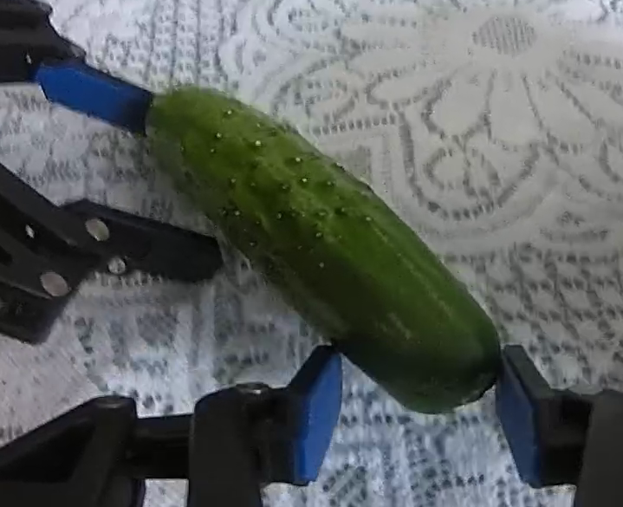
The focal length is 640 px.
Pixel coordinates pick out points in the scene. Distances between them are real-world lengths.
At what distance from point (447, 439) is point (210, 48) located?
0.684ft

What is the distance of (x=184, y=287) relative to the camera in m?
0.208

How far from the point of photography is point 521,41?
284 mm

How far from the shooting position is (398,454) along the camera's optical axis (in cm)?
16.9

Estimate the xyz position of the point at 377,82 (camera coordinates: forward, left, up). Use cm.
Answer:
(26.9, -2.7, 7.2)

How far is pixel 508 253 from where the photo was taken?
0.683 feet

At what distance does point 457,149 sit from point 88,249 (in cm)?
14.3

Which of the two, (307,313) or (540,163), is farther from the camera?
(540,163)

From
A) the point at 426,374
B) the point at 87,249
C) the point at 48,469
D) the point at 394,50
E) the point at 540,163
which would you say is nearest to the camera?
the point at 48,469

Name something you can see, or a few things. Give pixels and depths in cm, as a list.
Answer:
- cucumber (326, 245): 14.0 cm

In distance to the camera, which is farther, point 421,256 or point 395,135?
point 395,135

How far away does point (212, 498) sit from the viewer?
0.071m

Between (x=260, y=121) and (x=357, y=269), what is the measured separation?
58mm

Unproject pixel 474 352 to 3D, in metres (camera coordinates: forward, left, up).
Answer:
(0.130, -0.033, -0.021)

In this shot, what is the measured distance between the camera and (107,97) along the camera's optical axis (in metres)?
0.229

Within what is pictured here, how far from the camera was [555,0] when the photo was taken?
12.13 inches

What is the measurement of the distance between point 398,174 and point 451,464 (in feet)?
0.360

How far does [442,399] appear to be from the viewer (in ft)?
0.439
